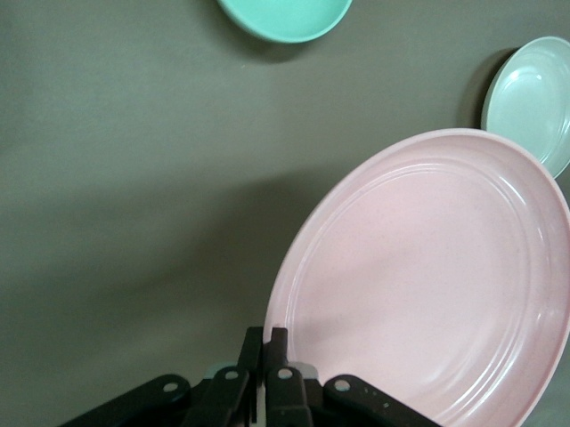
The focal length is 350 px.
proximity winner the point at x=248, y=388 vs the point at x=110, y=120: The point at x=248, y=388.
depth reading for the point at x=255, y=196: 362 millimetres.
the point at x=297, y=268 distance from lens: 158 millimetres.
the point at x=545, y=350 camera range: 206 millimetres.
